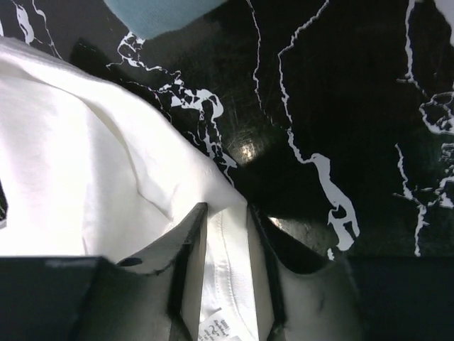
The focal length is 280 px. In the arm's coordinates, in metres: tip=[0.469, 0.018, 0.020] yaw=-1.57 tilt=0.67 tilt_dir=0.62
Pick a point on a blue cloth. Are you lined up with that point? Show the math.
Blue cloth: at (149, 18)
Going straight down, the gripper lands at: (227, 209)
Error right in the picture ≈ -0.007 m
Error up in the picture ≈ 0.086 m
Picture right, in the arm's axes = (cos(yaw), sin(yaw)) = (cos(-1.57), sin(-1.57)) = (0.001, -1.000)
Picture up, in the arm's axes = (-sin(yaw), cos(yaw)) = (1.000, 0.001)
Move = error right × picture right + error up × picture up = -0.007 × (0.001, -1.000) + 0.086 × (1.000, 0.001) = (0.086, 0.007) m
Target = tip + move = (0.469, 0.018) + (0.086, 0.007) = (0.555, 0.025) m
Distance to move = √(0.086² + 0.007²) = 0.086 m
Lined up (within 0.02 m)? 0.086 ≥ 0.02, so no
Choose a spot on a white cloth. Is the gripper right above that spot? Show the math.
White cloth: at (100, 177)
Going straight down, the gripper lands at: (227, 209)
Error right in the picture ≈ -0.073 m
Error up in the picture ≈ 0.013 m
Picture right, in the arm's axes = (cos(yaw), sin(yaw)) = (cos(-1.57), sin(-1.57)) = (0.001, -1.000)
Picture up, in the arm's axes = (-sin(yaw), cos(yaw)) = (1.000, 0.001)
Move = error right × picture right + error up × picture up = -0.073 × (0.001, -1.000) + 0.013 × (1.000, 0.001) = (0.013, 0.073) m
Target = tip + move = (0.469, 0.018) + (0.013, 0.073) = (0.482, 0.091) m
Distance to move = √(0.013² + 0.073²) = 0.074 m
Lined up (within 0.02 m)? 0.074 ≥ 0.02, so no
